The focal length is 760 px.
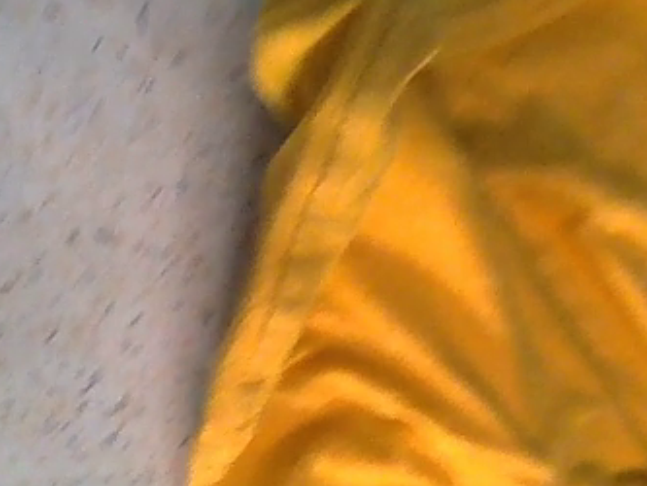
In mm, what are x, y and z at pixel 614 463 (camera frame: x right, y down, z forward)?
(104, 79, 265)

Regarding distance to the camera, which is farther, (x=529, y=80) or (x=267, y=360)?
(x=529, y=80)

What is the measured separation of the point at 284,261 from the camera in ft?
0.56

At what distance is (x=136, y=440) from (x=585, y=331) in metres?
0.15

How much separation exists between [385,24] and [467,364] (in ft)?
0.32

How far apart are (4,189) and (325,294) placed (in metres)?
0.08

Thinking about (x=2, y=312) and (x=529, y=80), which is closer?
(x=2, y=312)

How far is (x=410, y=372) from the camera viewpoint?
0.21 metres

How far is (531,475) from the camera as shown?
0.23 m

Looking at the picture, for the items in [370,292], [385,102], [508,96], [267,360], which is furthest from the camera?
[508,96]

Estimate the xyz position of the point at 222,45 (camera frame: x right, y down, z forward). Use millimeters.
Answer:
(-26, -50, 195)

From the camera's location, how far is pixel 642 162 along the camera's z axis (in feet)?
0.84

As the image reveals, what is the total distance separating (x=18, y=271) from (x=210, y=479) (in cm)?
7.2

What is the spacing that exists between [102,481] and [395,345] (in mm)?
85

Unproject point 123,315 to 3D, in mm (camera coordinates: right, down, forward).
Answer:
(-51, 19, 192)

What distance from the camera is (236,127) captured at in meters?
0.20

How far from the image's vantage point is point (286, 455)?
0.686 feet

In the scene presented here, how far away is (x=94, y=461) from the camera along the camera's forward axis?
0.19 m

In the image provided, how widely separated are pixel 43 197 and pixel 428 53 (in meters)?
0.10

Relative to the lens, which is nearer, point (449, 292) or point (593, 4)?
point (449, 292)

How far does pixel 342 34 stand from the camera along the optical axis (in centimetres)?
16.2

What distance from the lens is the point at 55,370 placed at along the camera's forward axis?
0.19 m

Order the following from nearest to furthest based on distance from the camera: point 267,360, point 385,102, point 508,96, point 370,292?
point 385,102 < point 267,360 < point 370,292 < point 508,96
